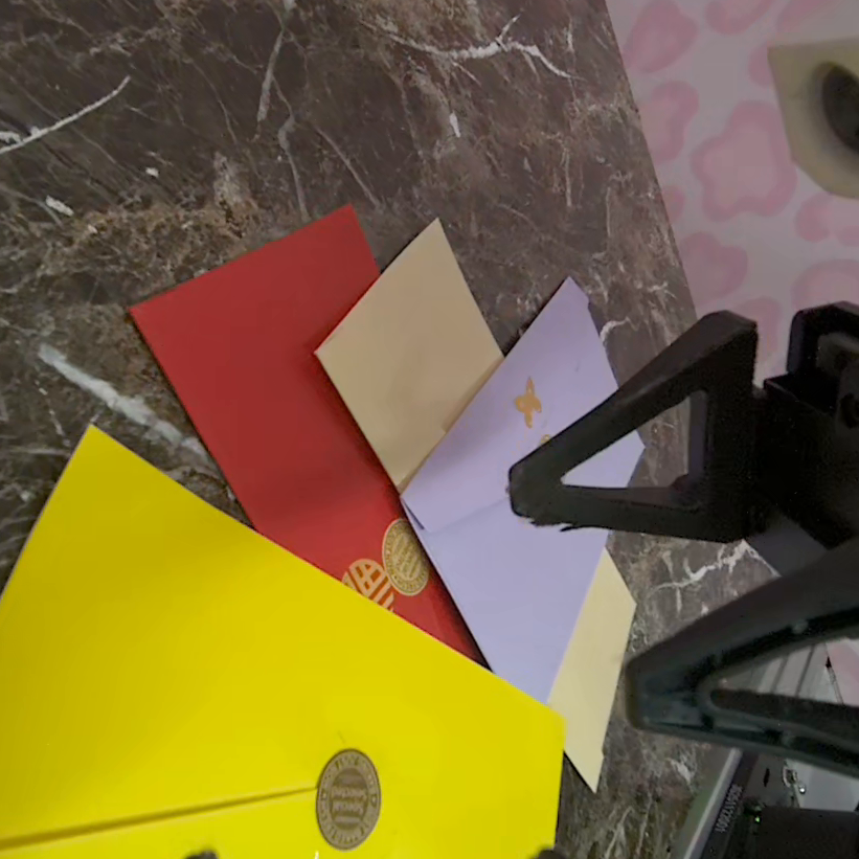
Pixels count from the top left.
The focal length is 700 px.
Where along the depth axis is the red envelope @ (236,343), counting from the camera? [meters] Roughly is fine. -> 0.21
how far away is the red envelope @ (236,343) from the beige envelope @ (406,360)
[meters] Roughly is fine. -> 0.08
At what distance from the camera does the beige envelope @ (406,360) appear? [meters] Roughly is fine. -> 0.27
